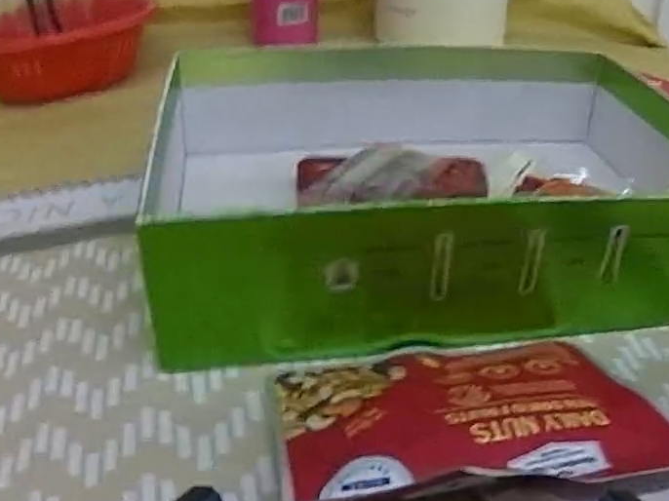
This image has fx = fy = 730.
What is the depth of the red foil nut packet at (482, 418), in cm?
25.1
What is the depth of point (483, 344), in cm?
30.4
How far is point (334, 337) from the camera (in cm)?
28.4
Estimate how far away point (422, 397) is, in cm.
25.0
